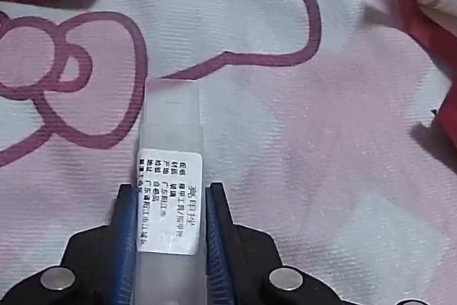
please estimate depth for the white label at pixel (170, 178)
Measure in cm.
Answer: 11.7
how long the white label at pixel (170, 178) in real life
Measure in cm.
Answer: 2.9
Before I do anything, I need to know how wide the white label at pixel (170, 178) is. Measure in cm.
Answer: 1.7
